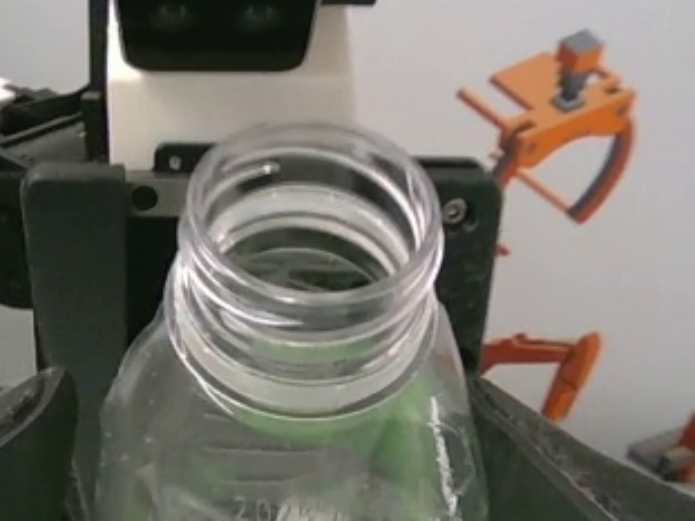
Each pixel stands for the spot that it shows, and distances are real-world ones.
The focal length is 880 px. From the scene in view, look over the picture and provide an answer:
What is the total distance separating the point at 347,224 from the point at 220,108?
0.251 feet

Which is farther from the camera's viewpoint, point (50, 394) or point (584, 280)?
point (584, 280)

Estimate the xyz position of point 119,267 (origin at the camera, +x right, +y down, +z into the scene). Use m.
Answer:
(-0.047, 0.001, 0.176)

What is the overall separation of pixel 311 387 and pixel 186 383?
0.063 ft

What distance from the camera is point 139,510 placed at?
12.9 cm

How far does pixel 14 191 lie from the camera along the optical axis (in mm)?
283

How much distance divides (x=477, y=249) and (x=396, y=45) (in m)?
0.500

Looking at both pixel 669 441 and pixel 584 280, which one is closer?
pixel 584 280

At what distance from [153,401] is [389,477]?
0.120 ft

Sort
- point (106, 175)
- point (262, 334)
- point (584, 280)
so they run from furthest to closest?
point (584, 280) > point (106, 175) > point (262, 334)

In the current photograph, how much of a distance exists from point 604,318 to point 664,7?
262 mm

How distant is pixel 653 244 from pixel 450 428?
0.670 m

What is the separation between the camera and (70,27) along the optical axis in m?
0.643

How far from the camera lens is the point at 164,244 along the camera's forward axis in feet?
0.594

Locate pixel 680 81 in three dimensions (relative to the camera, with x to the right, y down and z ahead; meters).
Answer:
(0.252, -0.136, 0.695)

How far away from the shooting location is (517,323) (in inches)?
30.72

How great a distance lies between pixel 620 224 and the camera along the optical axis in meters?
0.745

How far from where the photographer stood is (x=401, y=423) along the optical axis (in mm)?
125

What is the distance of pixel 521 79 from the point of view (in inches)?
26.96

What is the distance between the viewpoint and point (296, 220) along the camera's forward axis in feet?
0.447

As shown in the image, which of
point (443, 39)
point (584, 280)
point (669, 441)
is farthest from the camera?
point (669, 441)

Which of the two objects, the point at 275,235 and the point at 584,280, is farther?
the point at 584,280

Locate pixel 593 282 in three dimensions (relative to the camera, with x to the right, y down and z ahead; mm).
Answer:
(207, 20, 768)
